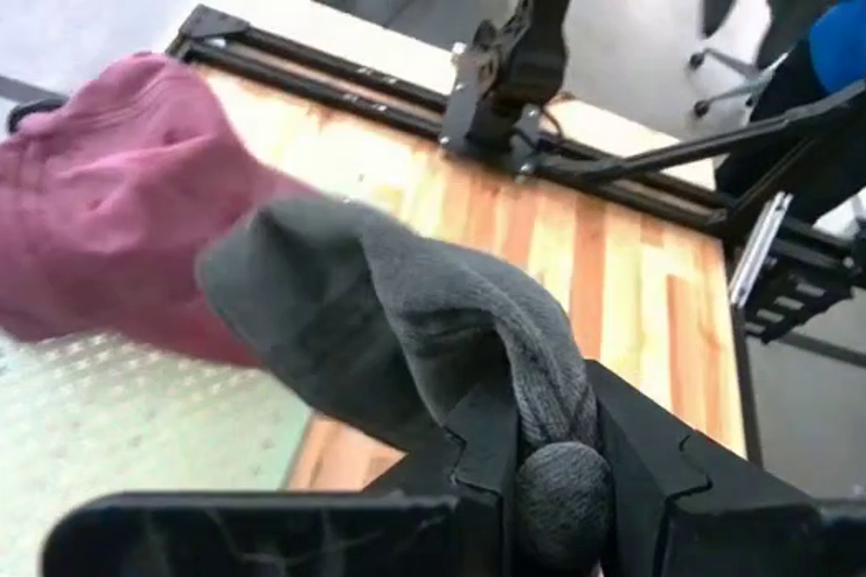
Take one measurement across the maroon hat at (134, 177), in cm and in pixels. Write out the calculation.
Physical size: about 17.0 cm
Edge pixels: (118, 332), (148, 55)
Size in the image = sqrt((148 - 118)^2 + (332 - 55)^2) = 279 px
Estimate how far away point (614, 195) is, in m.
0.723
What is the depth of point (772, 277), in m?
0.804
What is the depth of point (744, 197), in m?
0.713
